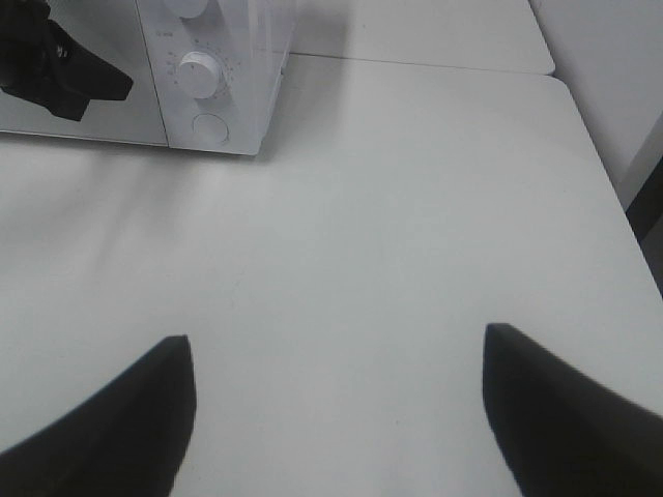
TCP centering move for the microwave at (234, 74) (cm; use signs: + is right and up): -8.3, 4.2
remaining TCP advance to the microwave at (234, 74) (cm): 38.9
